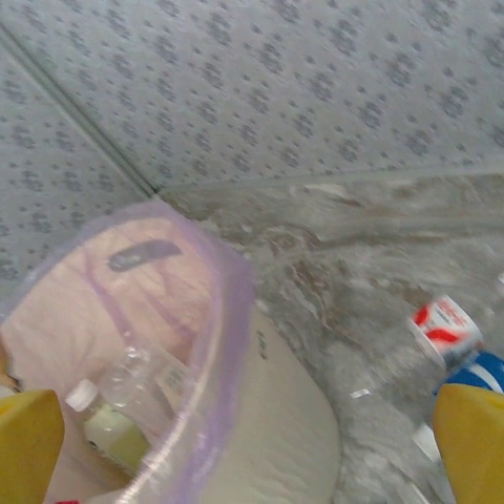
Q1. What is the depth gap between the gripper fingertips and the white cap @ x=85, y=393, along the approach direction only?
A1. 9.6 inches.

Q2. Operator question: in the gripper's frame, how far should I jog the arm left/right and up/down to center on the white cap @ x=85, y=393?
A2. Left 6.3 inches and down 9.2 inches.

